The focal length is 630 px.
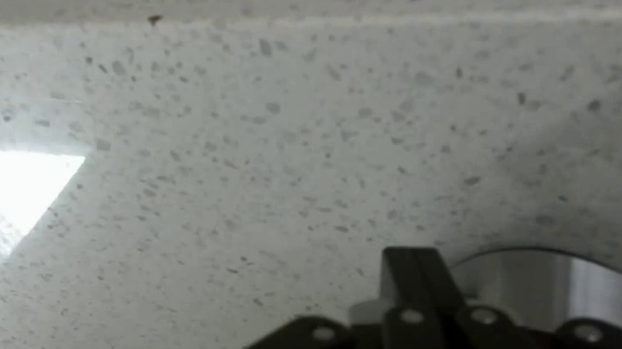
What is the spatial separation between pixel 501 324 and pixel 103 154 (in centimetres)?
14.3

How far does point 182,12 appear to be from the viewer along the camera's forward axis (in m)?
0.171

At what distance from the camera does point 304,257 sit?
219mm

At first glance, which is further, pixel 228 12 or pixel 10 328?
pixel 10 328

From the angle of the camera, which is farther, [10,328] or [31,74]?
[10,328]

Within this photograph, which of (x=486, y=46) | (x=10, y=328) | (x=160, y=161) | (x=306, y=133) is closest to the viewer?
(x=486, y=46)

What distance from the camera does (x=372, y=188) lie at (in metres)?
0.188

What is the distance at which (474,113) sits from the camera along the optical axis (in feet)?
0.527

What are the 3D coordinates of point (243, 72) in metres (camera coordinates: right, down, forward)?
(-0.018, -0.027, 0.172)

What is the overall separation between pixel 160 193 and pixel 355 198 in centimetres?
7.0

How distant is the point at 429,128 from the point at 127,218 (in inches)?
4.81

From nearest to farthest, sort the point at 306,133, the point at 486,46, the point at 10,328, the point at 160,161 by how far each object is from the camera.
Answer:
1. the point at 486,46
2. the point at 306,133
3. the point at 160,161
4. the point at 10,328

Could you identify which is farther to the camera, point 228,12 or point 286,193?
point 286,193

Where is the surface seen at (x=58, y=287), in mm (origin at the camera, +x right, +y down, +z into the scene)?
(-117, 53, 285)

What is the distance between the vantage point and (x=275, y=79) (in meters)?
0.170

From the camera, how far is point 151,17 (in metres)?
0.171

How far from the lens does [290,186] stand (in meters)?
0.197

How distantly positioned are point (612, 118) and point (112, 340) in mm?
251

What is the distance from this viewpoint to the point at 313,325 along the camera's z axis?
0.120 meters

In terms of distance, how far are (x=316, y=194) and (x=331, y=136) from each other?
0.082 feet

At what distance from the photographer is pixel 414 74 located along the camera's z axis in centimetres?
15.8

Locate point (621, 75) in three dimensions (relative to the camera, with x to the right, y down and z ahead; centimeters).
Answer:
(6.9, -2.2, 14.4)

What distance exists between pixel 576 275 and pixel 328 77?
91 mm
